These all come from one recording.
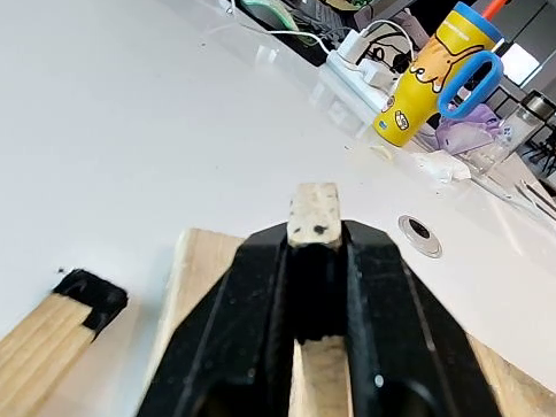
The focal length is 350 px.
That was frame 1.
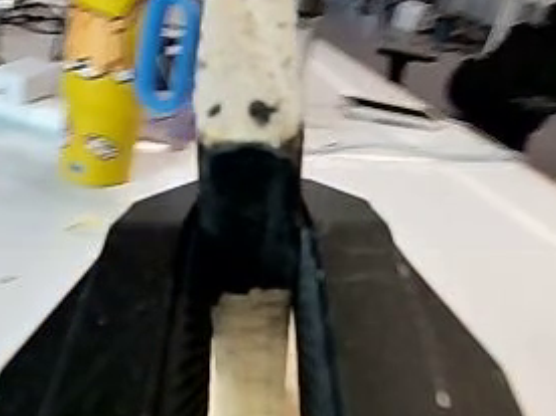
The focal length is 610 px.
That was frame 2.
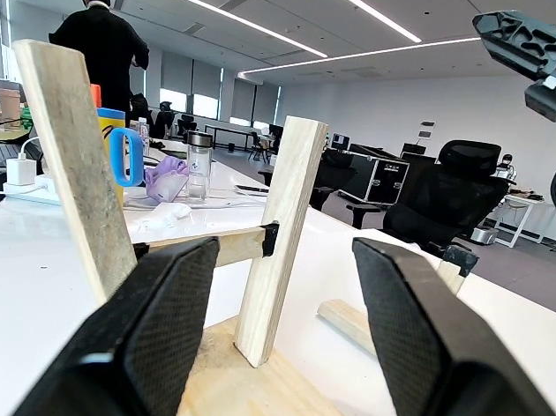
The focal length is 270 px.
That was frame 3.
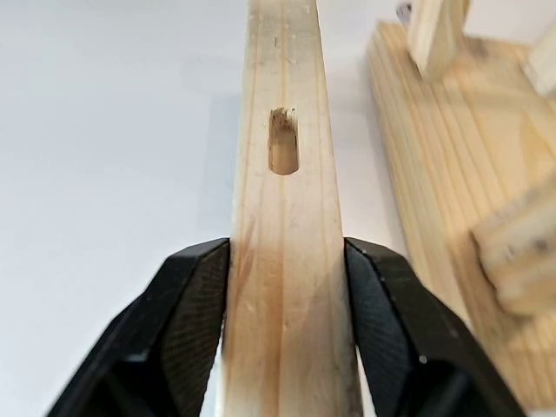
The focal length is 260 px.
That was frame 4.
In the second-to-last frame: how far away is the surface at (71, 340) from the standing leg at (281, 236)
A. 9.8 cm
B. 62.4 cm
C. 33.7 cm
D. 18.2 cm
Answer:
D.
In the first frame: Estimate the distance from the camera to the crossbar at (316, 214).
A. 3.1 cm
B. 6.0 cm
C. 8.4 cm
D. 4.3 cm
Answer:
C.
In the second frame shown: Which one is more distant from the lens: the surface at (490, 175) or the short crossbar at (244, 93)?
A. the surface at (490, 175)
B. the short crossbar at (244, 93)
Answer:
A.
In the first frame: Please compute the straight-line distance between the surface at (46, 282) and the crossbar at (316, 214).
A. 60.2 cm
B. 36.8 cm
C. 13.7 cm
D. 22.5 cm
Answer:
C.
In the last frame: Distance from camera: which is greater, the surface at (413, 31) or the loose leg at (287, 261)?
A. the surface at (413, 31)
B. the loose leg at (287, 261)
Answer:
A.
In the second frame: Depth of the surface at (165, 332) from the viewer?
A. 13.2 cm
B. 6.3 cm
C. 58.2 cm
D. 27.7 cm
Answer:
B.
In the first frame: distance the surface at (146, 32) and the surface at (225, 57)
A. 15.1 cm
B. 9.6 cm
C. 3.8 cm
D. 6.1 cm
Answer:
B.
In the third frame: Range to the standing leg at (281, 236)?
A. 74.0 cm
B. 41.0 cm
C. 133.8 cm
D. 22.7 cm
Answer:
D.
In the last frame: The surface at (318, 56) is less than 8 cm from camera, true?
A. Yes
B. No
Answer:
B.
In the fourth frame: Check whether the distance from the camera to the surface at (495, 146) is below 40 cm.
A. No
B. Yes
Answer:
B.
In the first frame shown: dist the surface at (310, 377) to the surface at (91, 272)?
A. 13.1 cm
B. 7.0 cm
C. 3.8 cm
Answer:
A.
